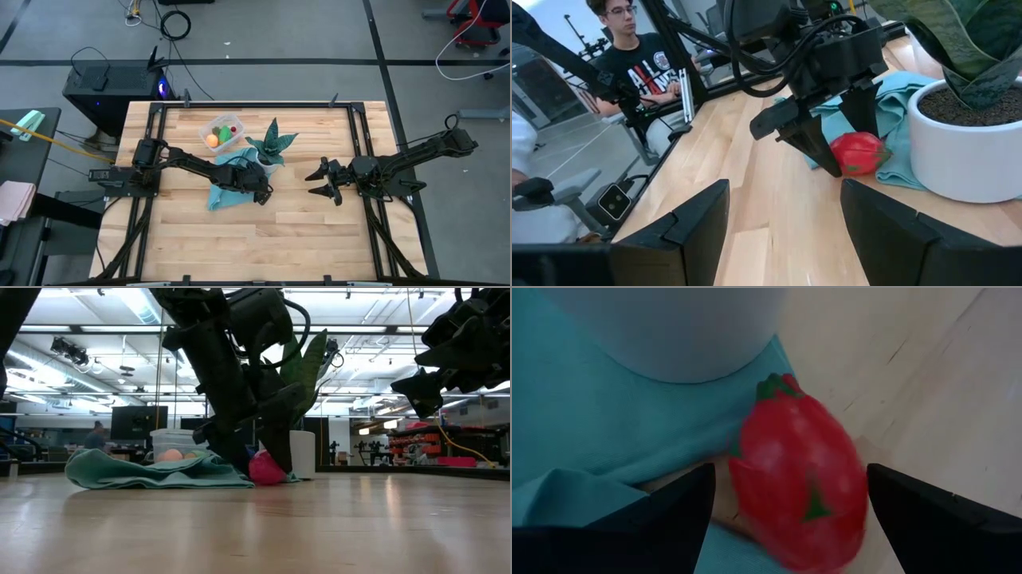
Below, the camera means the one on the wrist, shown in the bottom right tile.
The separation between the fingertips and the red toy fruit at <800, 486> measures 30 mm.
